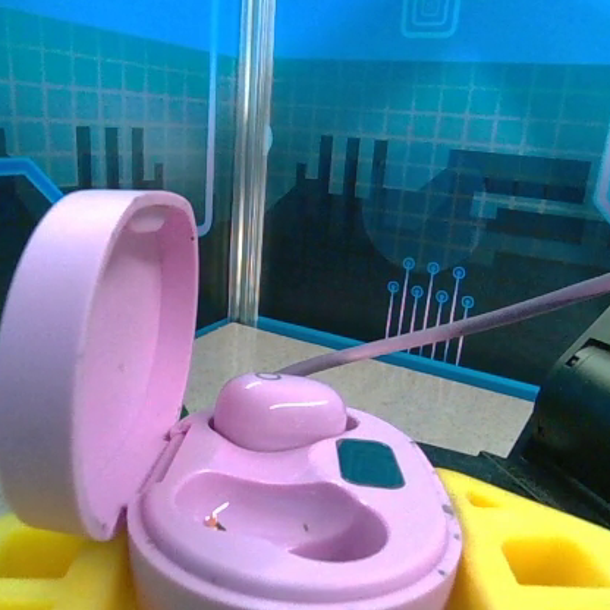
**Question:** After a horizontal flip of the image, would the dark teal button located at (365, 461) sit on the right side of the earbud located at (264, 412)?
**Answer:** no

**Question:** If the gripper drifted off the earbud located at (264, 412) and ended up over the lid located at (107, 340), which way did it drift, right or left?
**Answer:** left

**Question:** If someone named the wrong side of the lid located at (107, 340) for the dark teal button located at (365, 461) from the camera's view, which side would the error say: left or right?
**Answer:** left

